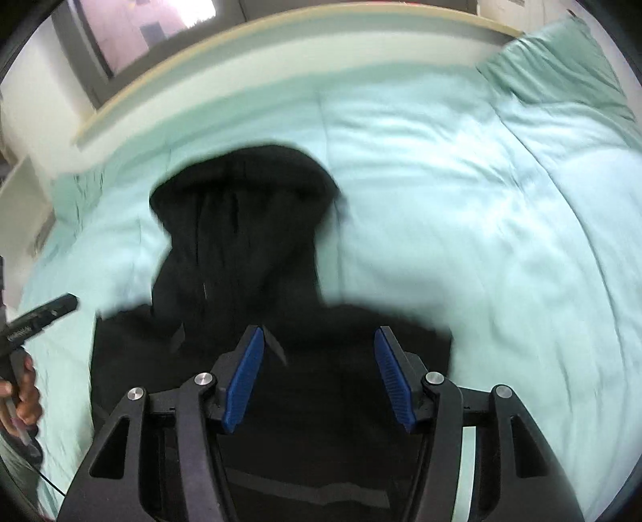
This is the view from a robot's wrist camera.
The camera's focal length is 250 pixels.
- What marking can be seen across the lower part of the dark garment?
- A grey strip runs across it.
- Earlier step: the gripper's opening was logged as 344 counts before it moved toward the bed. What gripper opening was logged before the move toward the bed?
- The logged opening was 344 counts.
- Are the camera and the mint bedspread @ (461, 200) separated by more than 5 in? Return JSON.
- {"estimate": true}
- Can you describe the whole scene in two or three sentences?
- A black hooded garment lies on a bed with a light mint-green cover, and a curved pale headboard edge runs along the top. Two black gripper jaws with blue pads reach in from the bottom. At the left edge, a hand holds another black device.
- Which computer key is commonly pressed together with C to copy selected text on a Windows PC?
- The Ctrl key
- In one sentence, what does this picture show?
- A black hooded garment is spread out on a pale mint-green bed cover, with a gripper's two blue-padded jaws in the foreground.
